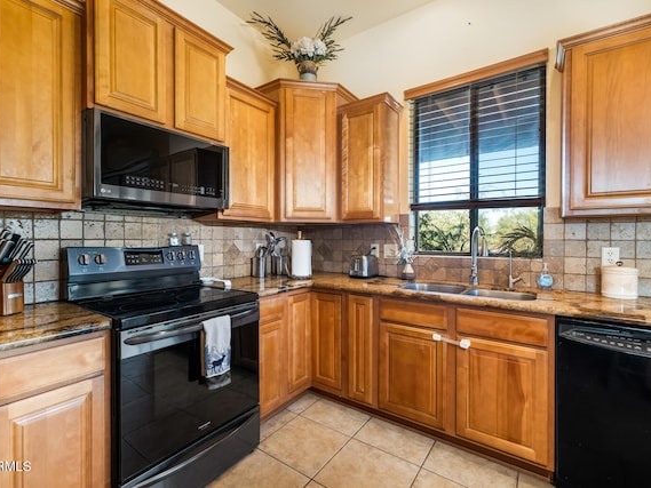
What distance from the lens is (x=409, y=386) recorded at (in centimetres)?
205

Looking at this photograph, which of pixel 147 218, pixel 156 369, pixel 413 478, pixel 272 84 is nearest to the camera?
pixel 156 369

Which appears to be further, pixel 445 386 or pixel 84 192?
pixel 445 386

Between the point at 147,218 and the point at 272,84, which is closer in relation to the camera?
the point at 147,218

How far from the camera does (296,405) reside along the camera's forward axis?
7.72 feet

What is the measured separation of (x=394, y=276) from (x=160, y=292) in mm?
1764

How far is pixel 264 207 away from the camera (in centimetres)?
243

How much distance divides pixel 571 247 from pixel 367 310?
1.34 meters

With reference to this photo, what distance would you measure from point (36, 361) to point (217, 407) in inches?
33.3

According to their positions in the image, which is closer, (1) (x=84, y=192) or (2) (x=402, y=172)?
(1) (x=84, y=192)

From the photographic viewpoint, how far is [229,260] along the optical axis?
8.30 ft

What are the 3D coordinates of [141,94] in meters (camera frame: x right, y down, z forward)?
(-0.96, -0.78, 1.63)

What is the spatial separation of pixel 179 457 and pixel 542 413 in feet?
5.84

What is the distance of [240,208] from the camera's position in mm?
2247

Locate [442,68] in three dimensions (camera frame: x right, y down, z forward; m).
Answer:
(0.91, -1.38, 2.53)

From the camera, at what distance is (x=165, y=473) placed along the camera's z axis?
4.57 feet

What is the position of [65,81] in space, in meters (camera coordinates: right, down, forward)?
(-1.20, -0.75, 1.42)

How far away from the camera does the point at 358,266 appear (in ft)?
8.53

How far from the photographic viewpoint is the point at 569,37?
191 cm

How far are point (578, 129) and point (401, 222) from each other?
1265 millimetres

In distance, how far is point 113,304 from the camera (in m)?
1.52

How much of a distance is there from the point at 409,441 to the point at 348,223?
1.57 meters

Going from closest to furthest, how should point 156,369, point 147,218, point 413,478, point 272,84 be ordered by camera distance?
point 156,369 < point 413,478 < point 147,218 < point 272,84
